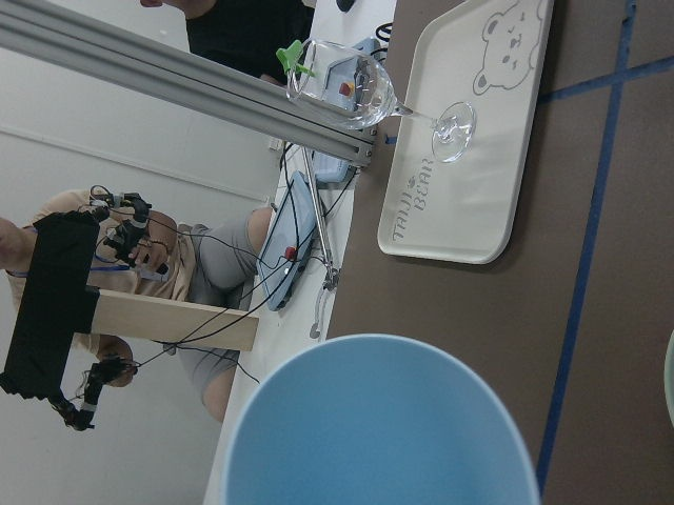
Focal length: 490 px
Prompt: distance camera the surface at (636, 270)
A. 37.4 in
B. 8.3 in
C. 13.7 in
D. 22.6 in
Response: C

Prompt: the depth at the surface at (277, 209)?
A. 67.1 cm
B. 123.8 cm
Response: B

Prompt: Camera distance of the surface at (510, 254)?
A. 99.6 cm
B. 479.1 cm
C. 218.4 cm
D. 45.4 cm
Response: D

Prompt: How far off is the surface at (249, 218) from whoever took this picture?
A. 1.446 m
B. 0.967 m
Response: A

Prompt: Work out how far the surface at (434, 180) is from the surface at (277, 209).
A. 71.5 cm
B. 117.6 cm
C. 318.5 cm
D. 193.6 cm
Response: A

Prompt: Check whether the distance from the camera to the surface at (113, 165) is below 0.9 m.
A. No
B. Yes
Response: A

